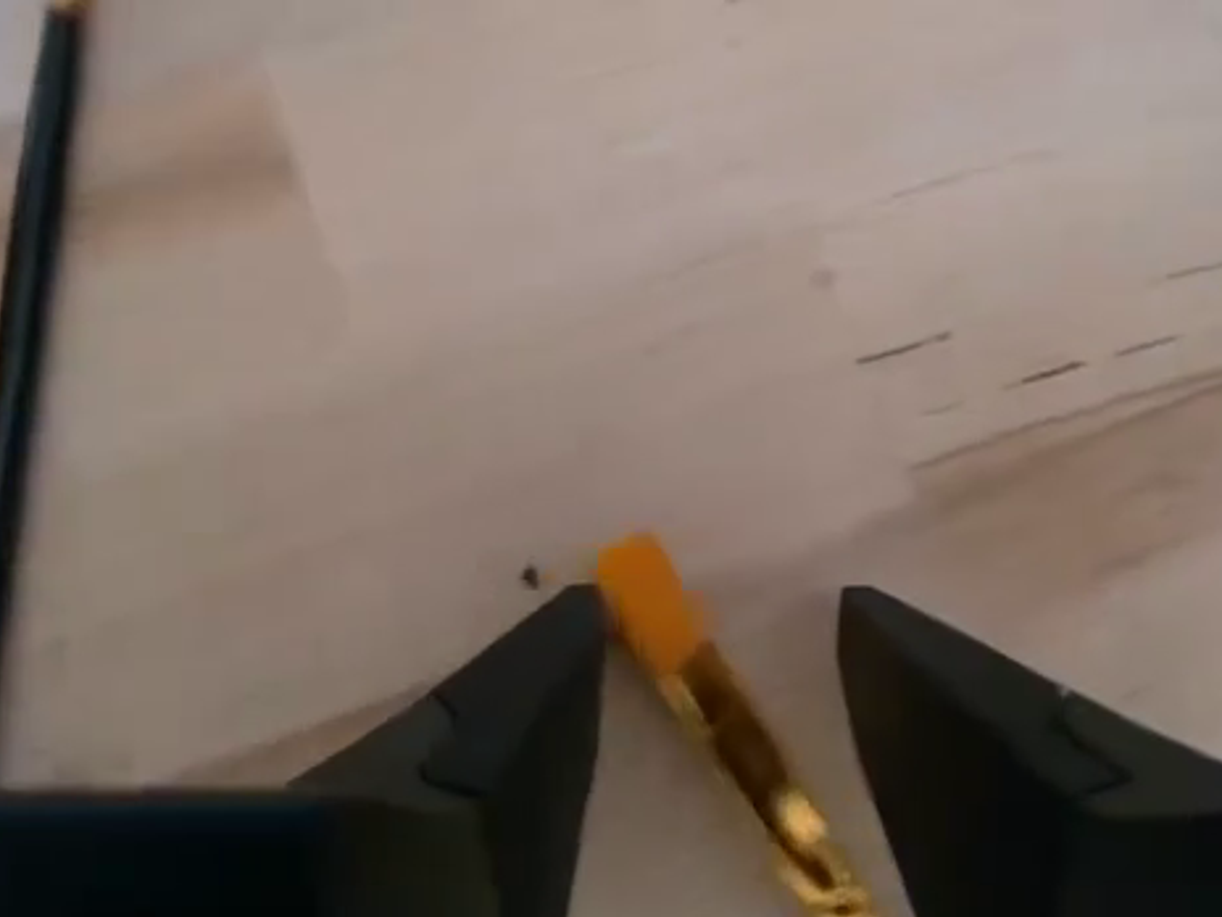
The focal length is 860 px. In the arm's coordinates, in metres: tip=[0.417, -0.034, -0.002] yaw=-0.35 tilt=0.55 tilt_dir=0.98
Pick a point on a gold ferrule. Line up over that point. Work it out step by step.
Gold ferrule: pixel (693, 683)
Spot straight below the gripper: (725, 631)
Offset right in the picture ~ -0.005 m
Offset up in the picture ~ -0.006 m
Picture right, in the arm's axes = (cos(yaw), sin(yaw)) = (cos(-0.35), sin(-0.35)) = (0.939, -0.343)
Picture up, in the arm's axes = (-sin(yaw), cos(yaw)) = (0.343, 0.939)
Move = offset right * picture right + offset up * picture up = -0.005 * (0.939, -0.343) + (-0.006) * (0.343, 0.939) = (-0.007, -0.004) m
Target = tip + move = (0.417, -0.034) + (-0.007, -0.004) = (0.410, -0.038) m
Length of the move = sqrt((-0.007)**2 + (-0.004)**2) = 0.008 m
Lined up to begin with (within 0.02 m)? 0.008 < 0.02, so yes
